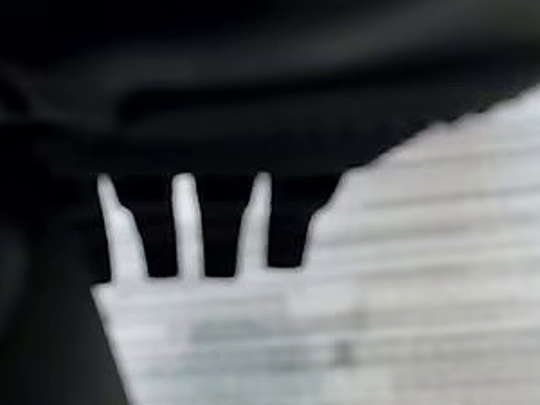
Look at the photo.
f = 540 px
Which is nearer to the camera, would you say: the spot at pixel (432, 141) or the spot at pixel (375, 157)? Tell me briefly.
The spot at pixel (375, 157), by the look of it.
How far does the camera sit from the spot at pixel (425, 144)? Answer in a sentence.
That's 73 centimeters.
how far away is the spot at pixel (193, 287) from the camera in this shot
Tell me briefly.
Approximately 67 centimeters.
